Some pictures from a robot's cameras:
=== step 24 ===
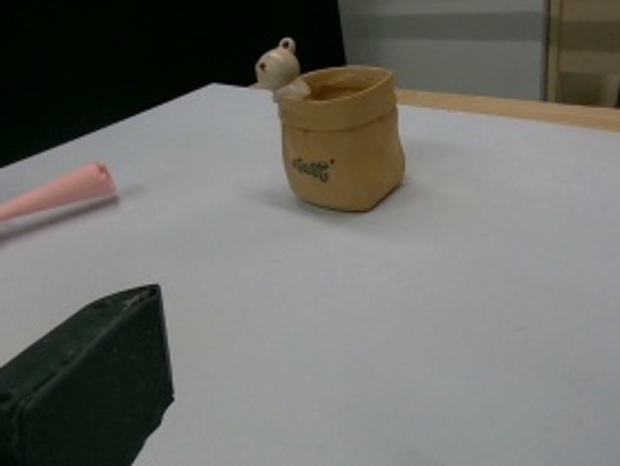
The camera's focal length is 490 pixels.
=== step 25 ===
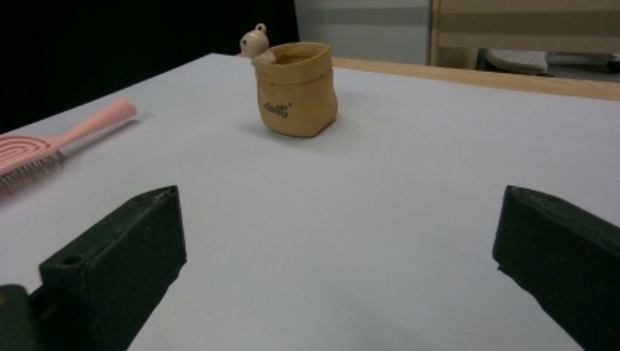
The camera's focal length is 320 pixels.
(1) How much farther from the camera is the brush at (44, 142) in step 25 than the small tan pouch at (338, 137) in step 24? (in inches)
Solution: 2.8
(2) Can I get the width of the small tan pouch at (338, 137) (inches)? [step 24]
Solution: 2.9
